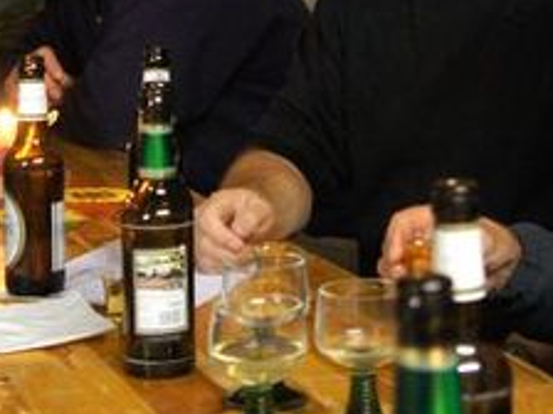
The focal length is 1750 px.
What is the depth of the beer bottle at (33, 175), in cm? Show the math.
Edges: (34, 53), (33, 298)
Physical size ~ 27.1 cm
Size in the image = sqrt((34 - 33)**2 + (298 - 53)**2) = 245 px
Depth = focal length * physical size / size in the image = 1750 * 27.1 / 245 = 193.6 cm
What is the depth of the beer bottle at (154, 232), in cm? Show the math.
Edges: (158, 48), (158, 376)
Physical size ~ 30.2 cm
Size in the image = 376 - 48 = 328 px
Depth = focal length * physical size / size in the image = 1750 * 30.2 / 328 = 161.1 cm
